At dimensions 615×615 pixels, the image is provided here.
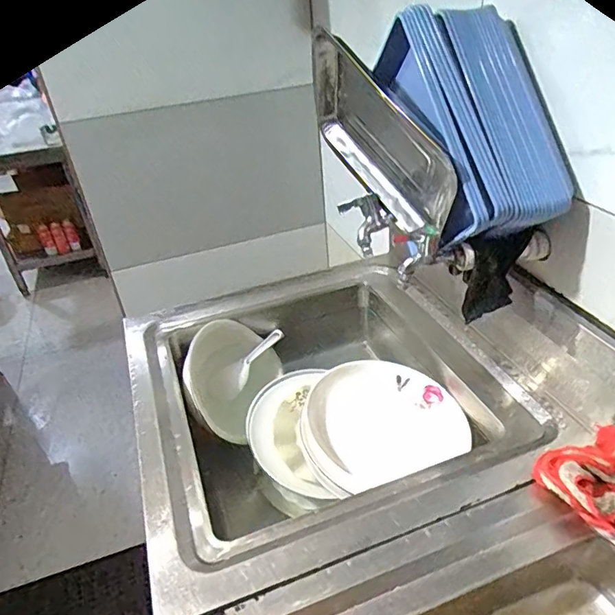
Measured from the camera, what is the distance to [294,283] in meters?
1.030

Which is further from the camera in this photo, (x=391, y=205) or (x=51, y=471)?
(x=51, y=471)

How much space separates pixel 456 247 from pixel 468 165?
0.413ft

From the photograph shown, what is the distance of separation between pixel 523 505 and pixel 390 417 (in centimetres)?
25.6

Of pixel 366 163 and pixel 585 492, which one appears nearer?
pixel 585 492

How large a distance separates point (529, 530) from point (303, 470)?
325 mm

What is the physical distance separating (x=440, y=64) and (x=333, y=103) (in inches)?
9.54

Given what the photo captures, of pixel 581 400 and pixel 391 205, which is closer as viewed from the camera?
pixel 581 400

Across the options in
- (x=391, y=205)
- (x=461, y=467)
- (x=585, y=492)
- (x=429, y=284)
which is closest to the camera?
(x=585, y=492)

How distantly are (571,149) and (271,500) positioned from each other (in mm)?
645

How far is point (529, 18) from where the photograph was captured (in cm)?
81.6

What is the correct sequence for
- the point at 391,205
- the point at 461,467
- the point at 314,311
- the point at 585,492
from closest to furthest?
the point at 585,492 < the point at 461,467 < the point at 391,205 < the point at 314,311

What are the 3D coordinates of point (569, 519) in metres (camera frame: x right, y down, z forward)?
(0.292, 0.236, 0.566)

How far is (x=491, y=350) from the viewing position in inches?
32.52

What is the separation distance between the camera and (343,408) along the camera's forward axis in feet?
2.582

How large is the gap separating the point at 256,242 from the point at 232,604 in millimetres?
1134

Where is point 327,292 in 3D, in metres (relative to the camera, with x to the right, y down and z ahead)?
(0.041, -0.032, 1.059)

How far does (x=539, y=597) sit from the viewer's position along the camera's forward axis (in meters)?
0.595

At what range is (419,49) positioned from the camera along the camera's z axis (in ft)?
2.175

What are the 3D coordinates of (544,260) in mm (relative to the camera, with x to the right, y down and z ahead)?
(339, -67, 725)

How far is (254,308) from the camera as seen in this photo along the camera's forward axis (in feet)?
3.230

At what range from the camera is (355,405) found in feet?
2.617

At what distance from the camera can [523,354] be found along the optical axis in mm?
772
